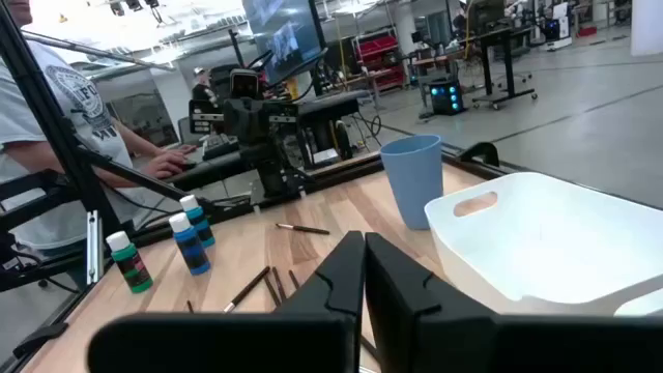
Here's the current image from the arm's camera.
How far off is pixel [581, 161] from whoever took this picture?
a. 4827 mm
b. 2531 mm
b
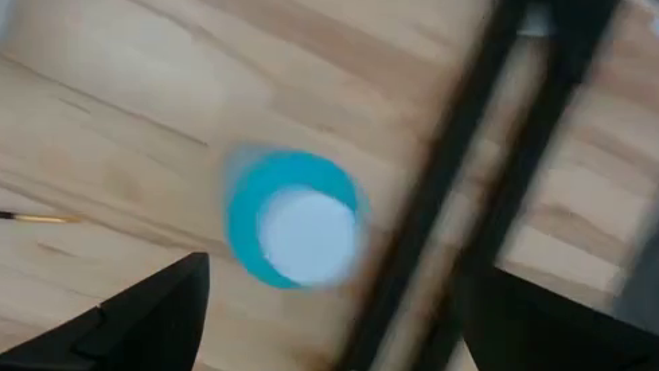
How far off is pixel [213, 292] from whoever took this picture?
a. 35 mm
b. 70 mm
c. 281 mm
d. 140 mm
c
